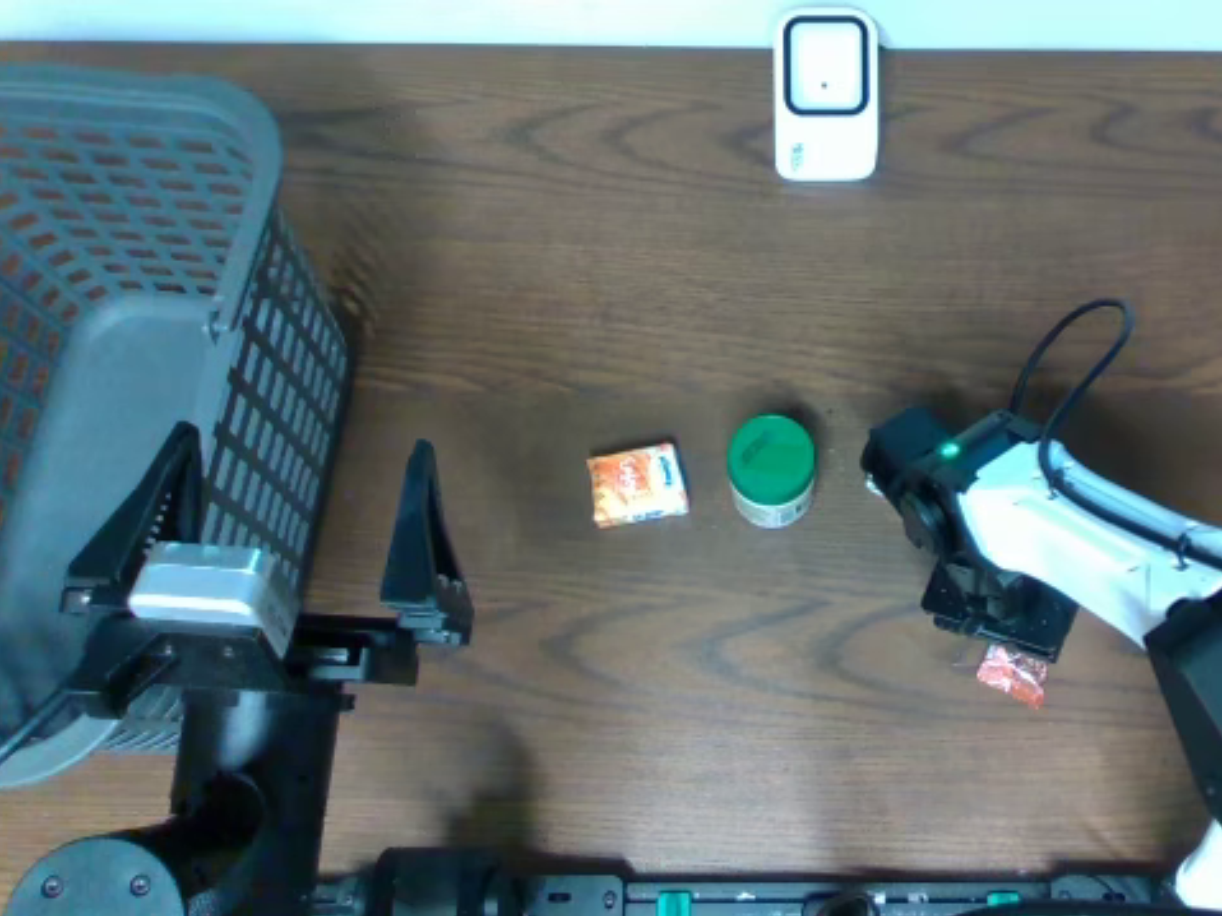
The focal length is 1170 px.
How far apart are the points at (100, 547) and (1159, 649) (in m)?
0.417
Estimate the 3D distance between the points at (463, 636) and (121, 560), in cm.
13.3
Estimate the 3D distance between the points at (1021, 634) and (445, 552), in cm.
43.6
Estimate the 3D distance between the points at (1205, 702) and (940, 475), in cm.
22.7
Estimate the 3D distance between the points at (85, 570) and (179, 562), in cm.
5.3
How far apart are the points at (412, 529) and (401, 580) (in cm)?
2.3
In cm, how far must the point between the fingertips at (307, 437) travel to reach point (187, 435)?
4.8
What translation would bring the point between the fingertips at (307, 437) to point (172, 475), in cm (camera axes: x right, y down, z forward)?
-4.9, 1.6, -1.6
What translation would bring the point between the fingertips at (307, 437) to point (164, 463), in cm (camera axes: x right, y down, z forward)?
-5.0, 1.1, -1.9
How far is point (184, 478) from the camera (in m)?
0.488
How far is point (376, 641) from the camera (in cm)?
48.8
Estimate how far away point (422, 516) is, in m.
0.468
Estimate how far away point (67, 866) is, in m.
0.361
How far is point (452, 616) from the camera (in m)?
0.475
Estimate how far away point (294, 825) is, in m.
0.444
